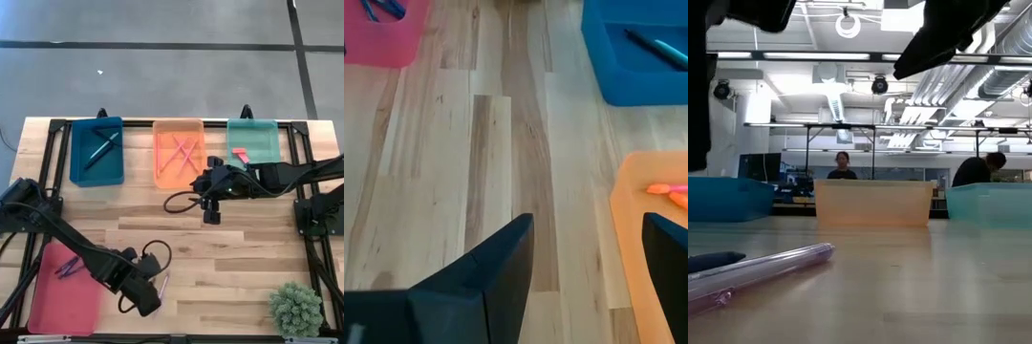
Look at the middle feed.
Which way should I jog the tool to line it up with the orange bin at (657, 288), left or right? right
